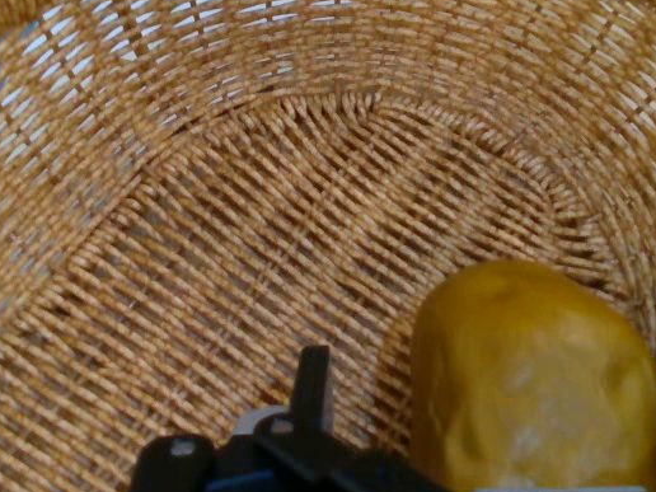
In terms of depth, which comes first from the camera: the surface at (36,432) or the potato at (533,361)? The potato at (533,361), I think.
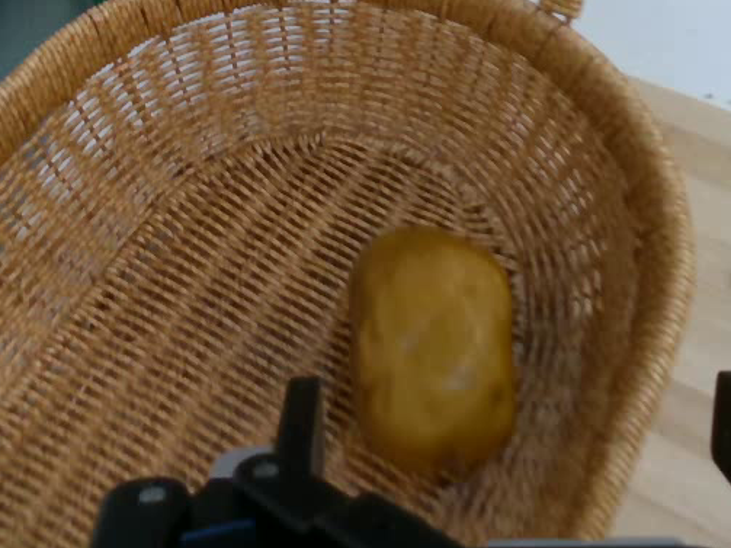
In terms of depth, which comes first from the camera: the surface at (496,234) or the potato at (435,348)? The potato at (435,348), I think.
